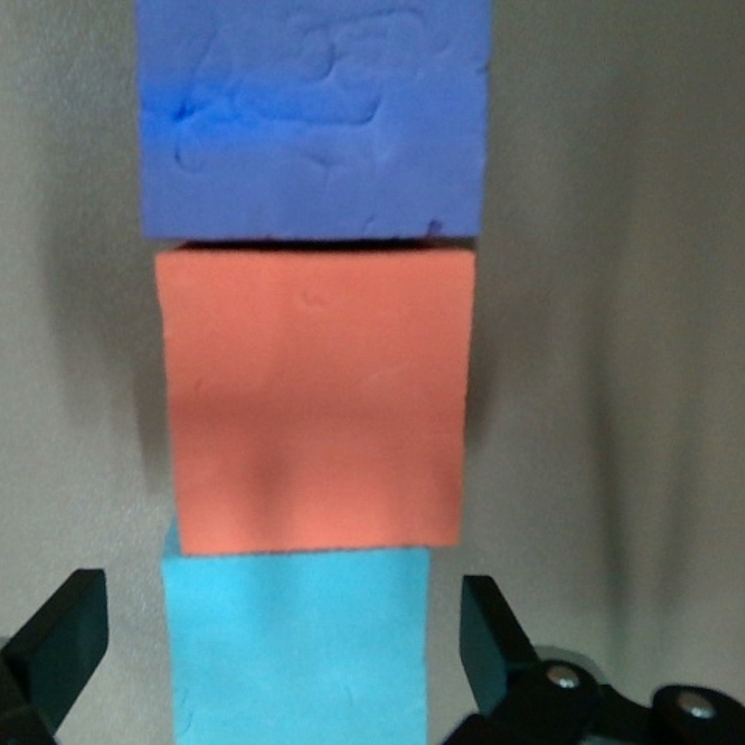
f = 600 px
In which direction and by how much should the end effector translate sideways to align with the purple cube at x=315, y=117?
1 cm right
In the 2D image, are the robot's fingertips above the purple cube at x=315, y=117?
No
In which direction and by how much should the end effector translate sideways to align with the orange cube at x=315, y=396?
1 cm right
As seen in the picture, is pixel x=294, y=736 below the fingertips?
Yes
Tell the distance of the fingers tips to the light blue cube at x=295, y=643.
Around 3 cm
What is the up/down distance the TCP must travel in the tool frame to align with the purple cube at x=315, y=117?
11 cm up
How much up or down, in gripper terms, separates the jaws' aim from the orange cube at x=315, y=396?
6 cm up
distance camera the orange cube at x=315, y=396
Around 12 cm
